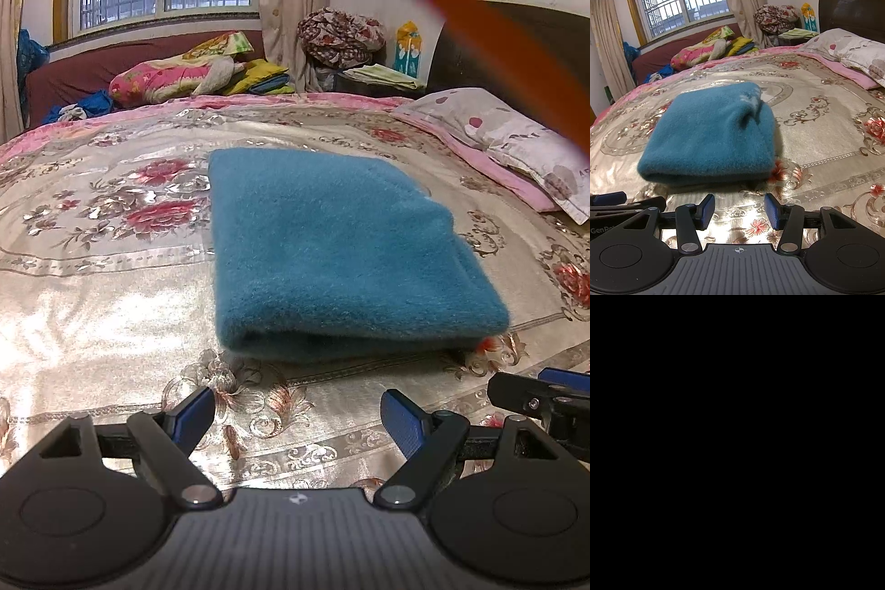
Compared to the spot at (x=777, y=241), how much farther from the lens is the spot at (x=666, y=141) in cm? Answer: About 9.8 cm.
Hey, which is nearer the camera, the spot at (x=822, y=153) or the spot at (x=604, y=86)? Answer: The spot at (x=822, y=153).
Distance from the spot at (x=614, y=211) to the spot at (x=604, y=86) in cm? Answer: About 284.6 cm.
Which sits closer to the camera, the spot at (x=665, y=285) or the spot at (x=710, y=108), in this frame? Answer: The spot at (x=665, y=285).
Where along the depth axis is the spot at (x=614, y=211), counting from the camera in cm? Answer: About 10.7 cm.
